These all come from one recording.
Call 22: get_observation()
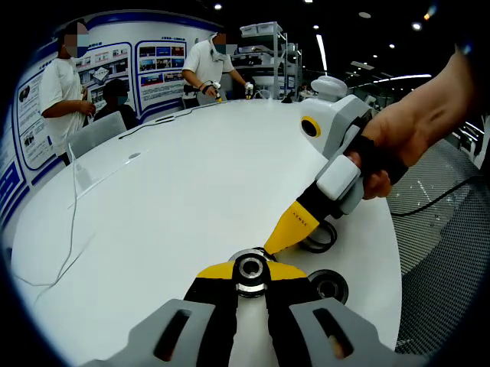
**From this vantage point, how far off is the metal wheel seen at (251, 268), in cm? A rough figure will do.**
13cm

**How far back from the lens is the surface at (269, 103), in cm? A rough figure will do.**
122cm

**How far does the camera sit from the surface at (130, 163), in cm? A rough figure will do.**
34cm

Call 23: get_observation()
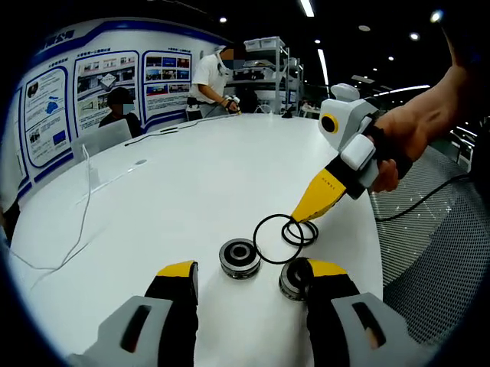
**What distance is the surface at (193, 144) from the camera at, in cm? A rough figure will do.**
57cm

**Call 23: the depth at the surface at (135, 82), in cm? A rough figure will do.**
145cm

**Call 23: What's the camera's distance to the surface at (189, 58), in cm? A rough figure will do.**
200cm

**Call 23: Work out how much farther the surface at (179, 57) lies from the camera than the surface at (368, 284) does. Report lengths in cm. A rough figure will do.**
172cm

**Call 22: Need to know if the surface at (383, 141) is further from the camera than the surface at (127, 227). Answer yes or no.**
no

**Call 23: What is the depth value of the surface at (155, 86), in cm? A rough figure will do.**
177cm

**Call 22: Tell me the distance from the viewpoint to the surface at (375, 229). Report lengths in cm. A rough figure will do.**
17cm

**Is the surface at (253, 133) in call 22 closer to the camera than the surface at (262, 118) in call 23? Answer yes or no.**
yes

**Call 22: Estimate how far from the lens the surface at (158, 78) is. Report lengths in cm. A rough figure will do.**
173cm

